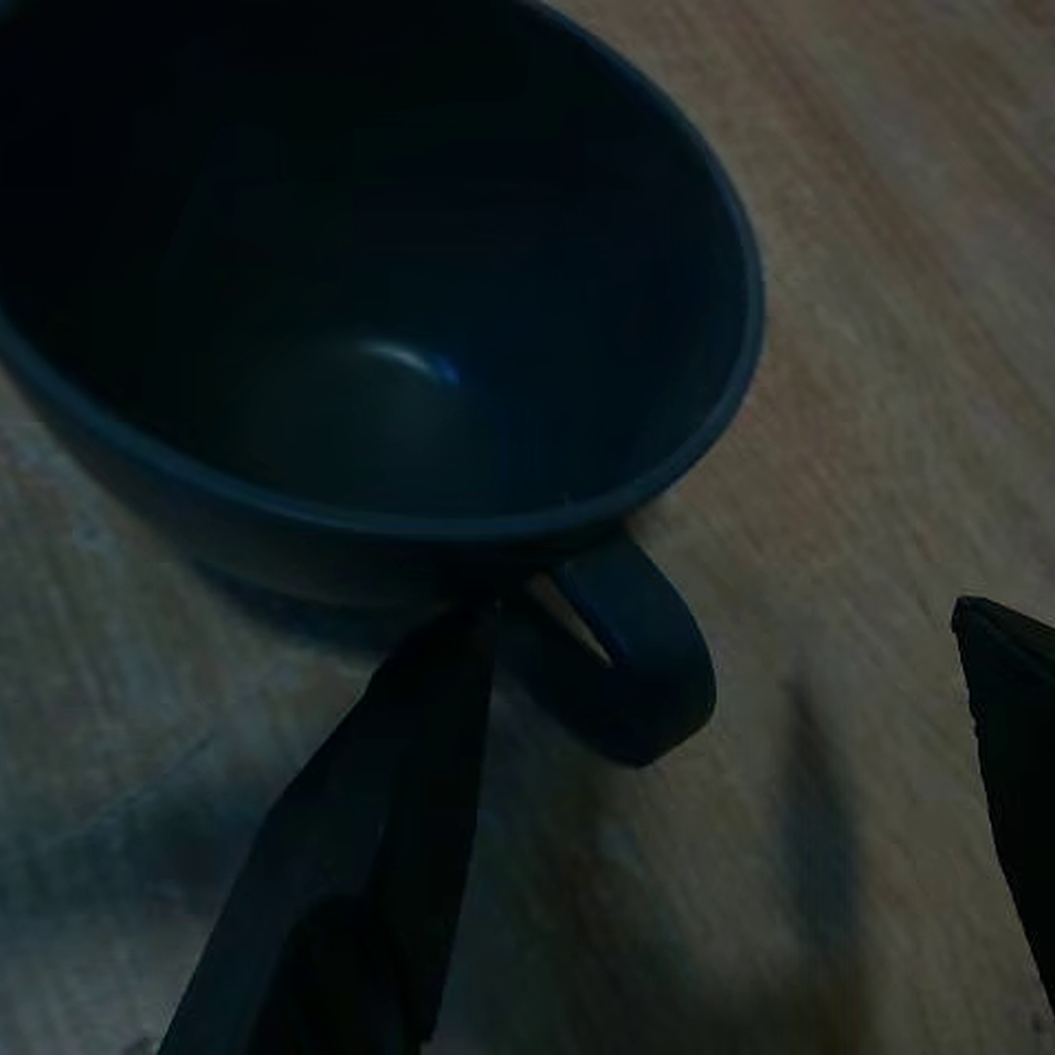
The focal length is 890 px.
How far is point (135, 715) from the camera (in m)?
0.126
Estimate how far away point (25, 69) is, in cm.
8.7
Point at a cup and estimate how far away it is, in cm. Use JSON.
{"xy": [438, 418], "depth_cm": 15.4}
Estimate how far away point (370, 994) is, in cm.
6.9
